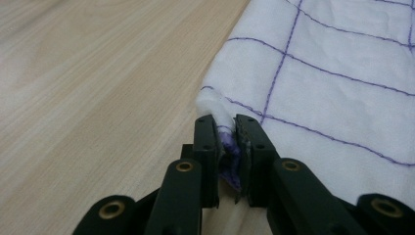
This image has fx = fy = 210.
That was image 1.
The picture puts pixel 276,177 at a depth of 6.7 centimetres.
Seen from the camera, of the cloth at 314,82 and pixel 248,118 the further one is the cloth at 314,82.
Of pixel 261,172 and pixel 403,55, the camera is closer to pixel 261,172.
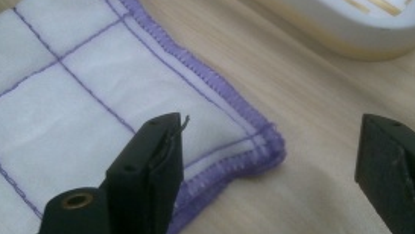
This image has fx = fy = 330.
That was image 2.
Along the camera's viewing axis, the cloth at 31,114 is 16.0 centimetres out.
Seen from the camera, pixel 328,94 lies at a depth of 14.5 centimetres.
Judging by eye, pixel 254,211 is 13.2 centimetres from the camera.
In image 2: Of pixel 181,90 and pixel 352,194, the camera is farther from pixel 181,90.
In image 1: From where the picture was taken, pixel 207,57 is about 14.8 centimetres away.
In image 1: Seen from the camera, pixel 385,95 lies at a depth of 13.4 centimetres.
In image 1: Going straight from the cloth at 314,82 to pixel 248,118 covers 7.3 centimetres.
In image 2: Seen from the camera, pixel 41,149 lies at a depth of 15.4 centimetres.
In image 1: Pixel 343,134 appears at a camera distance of 12.2 centimetres.
